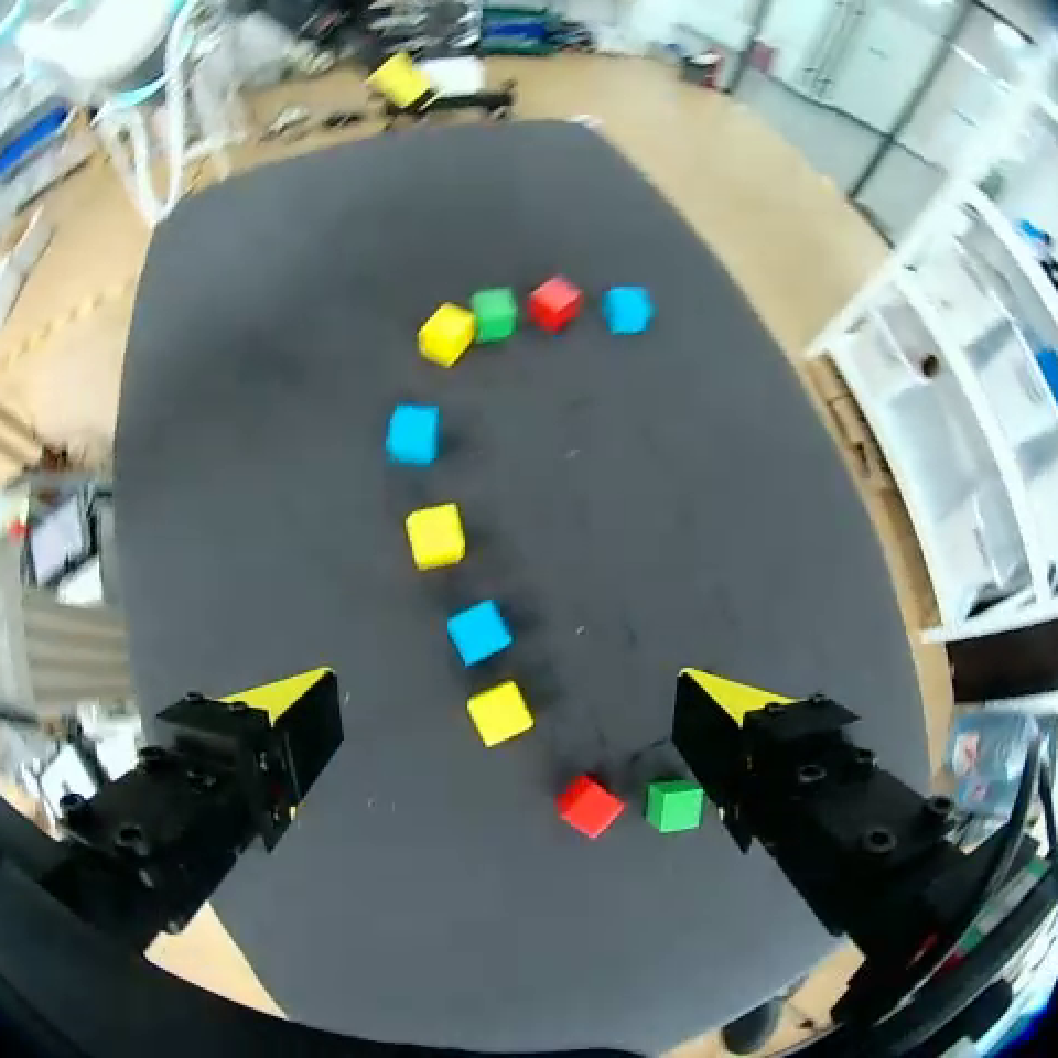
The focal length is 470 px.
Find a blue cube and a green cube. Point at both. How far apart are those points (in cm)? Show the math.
Blue cube: pixel (413, 430), depth ≈ 31.1 cm
Green cube: pixel (677, 799), depth ≈ 25.5 cm
Offset in the image plane ≈ 30.3 cm
Depth offset = 31.1 - 25.5 = 5.6 cm
Distance = √(offset in the image plane² + depth offset²) = √(30.3² + 5.6²) = 30.8 cm
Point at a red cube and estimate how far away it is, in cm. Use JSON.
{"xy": [589, 810], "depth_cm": 24.8}
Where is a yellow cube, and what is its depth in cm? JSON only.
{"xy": [444, 340], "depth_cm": 34.3}
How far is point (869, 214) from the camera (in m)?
1.951
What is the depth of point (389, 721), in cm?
27.9
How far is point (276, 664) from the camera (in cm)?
28.0
